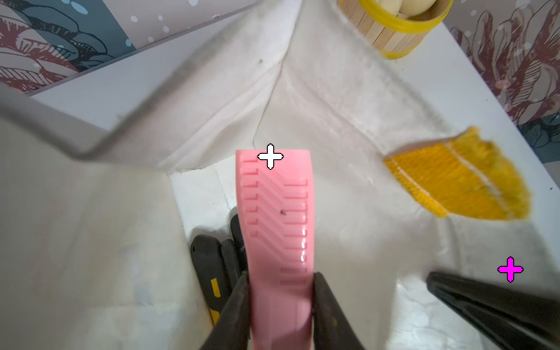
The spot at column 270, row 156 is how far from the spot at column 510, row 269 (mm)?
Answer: approx 105 millimetres
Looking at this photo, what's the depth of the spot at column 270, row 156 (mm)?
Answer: It's 81 millimetres away.
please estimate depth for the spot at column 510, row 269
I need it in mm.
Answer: About 78 millimetres from the camera.
